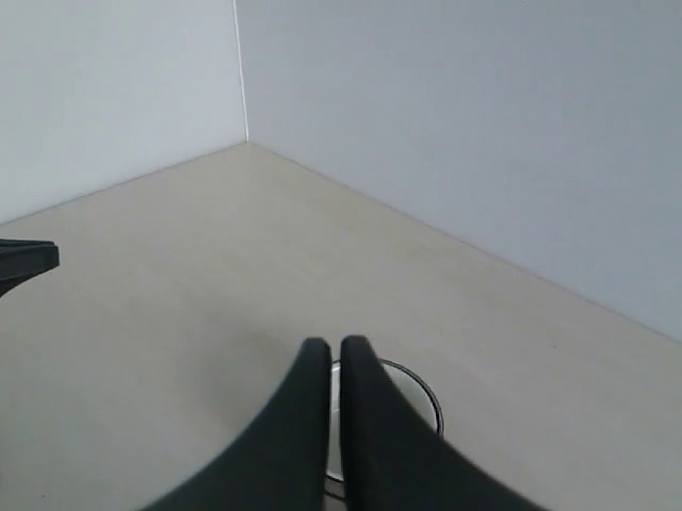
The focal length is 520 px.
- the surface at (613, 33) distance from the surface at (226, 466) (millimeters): 628
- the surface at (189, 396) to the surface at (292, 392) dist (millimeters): 539
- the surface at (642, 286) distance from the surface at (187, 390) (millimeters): 565
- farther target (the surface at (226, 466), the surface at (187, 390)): surface at (187, 390)
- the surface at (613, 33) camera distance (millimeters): 562
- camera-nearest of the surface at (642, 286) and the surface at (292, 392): surface at (292, 392)
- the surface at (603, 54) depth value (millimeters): 578
